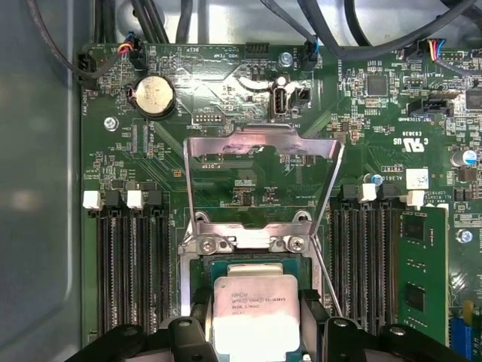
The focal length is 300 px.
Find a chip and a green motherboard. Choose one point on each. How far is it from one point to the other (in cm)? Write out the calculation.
Chip: pixel (377, 87), depth ~ 16.7 cm
Green motherboard: pixel (405, 116), depth ~ 16.7 cm
Difference in the image plane ~ 2.3 cm
Depth difference = 16.7 - 16.7 = 0.0 cm
Total distance = sqrt(difference in the image plane**2 + depth difference**2) = sqrt(2.3**2 + 0.0**2) = 2.3 cm
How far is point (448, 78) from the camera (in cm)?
16.9
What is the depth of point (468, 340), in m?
0.156
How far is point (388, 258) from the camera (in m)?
0.160
